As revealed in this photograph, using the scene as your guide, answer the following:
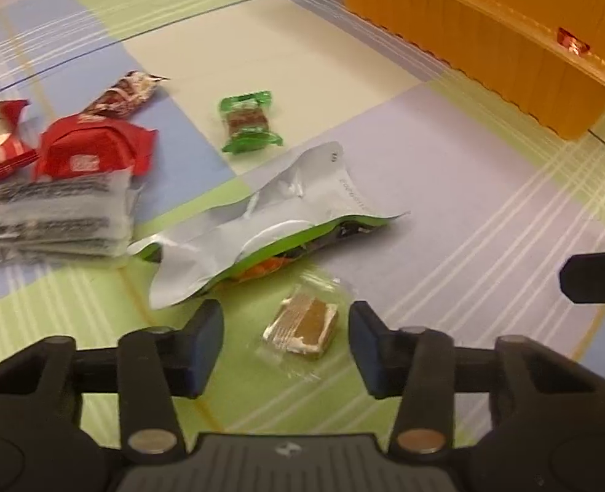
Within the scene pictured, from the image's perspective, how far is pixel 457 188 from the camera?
0.224 metres

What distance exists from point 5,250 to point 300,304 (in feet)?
0.433

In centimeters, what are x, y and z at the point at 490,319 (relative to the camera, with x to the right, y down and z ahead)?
(7.9, 3.2, 18.0)

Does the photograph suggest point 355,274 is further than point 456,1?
No

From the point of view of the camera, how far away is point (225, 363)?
164mm

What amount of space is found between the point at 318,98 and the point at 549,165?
0.145 meters

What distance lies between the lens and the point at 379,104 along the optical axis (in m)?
0.262

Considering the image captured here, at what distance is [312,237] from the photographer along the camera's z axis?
17.8 cm

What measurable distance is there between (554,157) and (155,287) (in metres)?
0.231

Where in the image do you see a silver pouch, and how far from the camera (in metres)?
(263, 228), 0.175 metres

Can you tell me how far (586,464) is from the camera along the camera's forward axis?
0.169 ft

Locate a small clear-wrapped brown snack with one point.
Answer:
(303, 325)

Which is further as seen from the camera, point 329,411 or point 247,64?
point 247,64

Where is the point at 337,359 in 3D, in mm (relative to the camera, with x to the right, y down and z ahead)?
(13, 42, 168)

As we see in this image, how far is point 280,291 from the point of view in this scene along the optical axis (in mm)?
184

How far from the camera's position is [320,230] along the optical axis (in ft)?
0.584

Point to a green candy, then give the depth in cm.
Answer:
(248, 122), 22.6 cm

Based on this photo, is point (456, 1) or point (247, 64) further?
point (247, 64)

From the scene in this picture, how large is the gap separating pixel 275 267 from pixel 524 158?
16.5 cm

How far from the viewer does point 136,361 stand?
0.279 ft
